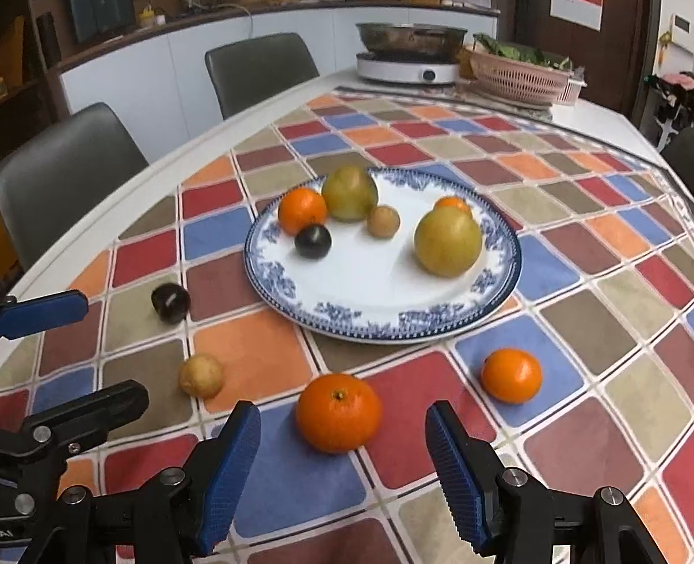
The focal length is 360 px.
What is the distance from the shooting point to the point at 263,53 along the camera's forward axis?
0.813m

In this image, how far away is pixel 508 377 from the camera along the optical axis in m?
0.169

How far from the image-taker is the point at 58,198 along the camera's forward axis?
58.8 centimetres

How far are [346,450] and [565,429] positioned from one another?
0.128m

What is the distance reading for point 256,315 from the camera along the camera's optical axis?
0.238 m

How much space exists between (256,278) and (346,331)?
8.0 centimetres

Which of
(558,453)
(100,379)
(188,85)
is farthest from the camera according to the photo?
(188,85)

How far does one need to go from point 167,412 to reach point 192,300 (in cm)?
9.3

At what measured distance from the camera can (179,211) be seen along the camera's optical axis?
351 millimetres

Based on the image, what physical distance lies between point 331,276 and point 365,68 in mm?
666

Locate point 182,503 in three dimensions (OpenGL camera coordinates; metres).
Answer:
(-0.038, -0.049, -0.062)

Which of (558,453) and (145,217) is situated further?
(145,217)

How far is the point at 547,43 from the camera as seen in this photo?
1565mm

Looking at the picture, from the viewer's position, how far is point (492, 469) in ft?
0.246

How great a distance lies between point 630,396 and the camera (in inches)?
6.76

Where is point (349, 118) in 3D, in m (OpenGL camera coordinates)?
(0.004, 0.266, -0.533)

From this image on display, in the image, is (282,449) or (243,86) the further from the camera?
(243,86)

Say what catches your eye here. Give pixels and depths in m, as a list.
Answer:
- blue-rimmed white plate (452, 313): 0.216 m
